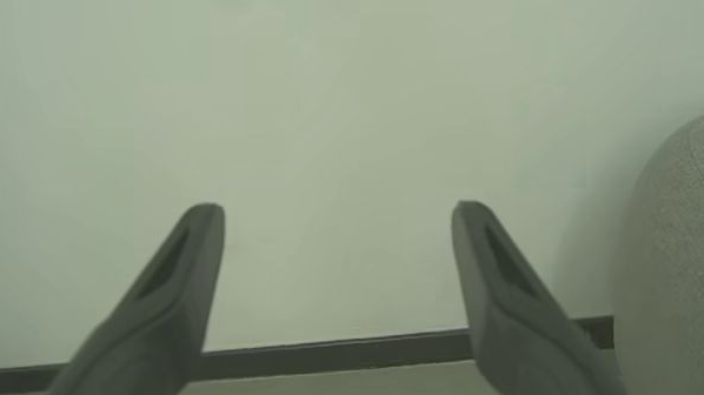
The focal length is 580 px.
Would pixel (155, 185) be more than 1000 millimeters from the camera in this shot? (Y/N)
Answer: N
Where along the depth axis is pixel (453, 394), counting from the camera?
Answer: roughly 643 millimeters
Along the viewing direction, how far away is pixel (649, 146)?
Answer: roughly 486 millimeters
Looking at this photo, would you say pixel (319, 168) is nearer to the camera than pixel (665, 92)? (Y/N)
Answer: N
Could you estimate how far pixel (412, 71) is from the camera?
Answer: roughly 476 millimeters
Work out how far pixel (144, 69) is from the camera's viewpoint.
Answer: roughly 511 millimeters
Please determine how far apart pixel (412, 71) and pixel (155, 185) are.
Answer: roughly 285 millimeters
